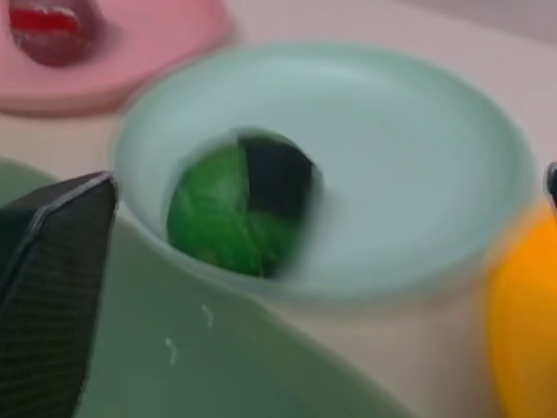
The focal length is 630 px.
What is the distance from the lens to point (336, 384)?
0.212 m

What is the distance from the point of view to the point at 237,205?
0.234m

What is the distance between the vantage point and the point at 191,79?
0.343m

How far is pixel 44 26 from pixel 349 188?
0.203m

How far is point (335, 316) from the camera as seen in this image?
0.763ft

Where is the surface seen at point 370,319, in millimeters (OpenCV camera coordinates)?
(33, 40, 232)

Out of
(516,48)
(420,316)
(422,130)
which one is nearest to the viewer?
(420,316)

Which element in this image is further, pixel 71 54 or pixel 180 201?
pixel 71 54

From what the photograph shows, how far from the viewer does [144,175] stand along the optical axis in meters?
0.289

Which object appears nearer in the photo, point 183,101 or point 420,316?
point 420,316

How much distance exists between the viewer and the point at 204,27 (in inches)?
15.79

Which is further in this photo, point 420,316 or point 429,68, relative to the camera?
point 429,68

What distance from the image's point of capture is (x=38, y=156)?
1.007 ft

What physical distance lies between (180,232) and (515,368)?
4.96 inches

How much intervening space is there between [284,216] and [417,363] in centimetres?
7.1

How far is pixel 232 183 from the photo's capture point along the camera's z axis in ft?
0.779

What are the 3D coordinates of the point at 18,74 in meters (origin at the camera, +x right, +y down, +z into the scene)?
(-0.157, -0.081, 0.368)

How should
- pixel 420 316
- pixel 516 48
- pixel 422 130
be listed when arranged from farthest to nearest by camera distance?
1. pixel 516 48
2. pixel 422 130
3. pixel 420 316

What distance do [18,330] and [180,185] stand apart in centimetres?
18.0

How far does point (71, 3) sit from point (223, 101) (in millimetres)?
114

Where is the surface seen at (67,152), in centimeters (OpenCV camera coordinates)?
(-10.6, -2.9, 31.1)

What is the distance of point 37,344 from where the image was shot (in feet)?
0.231

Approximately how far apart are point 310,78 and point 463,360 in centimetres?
18.9
